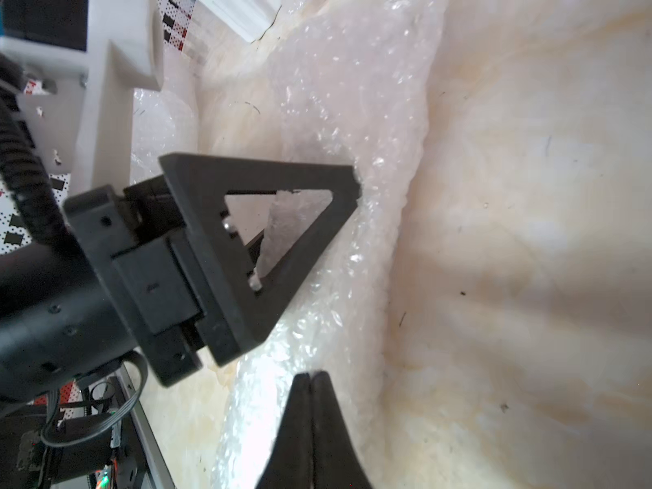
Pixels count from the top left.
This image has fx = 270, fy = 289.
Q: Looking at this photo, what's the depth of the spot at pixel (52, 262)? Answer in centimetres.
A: ~9 centimetres.
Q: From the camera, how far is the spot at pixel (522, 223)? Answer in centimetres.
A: ~12 centimetres.
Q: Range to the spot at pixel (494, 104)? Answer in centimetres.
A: ~14 centimetres.
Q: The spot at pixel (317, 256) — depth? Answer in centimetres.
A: ~12 centimetres.
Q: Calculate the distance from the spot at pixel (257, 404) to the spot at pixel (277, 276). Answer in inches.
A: ~3 inches.
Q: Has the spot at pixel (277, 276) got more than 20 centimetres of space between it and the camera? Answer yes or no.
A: No.
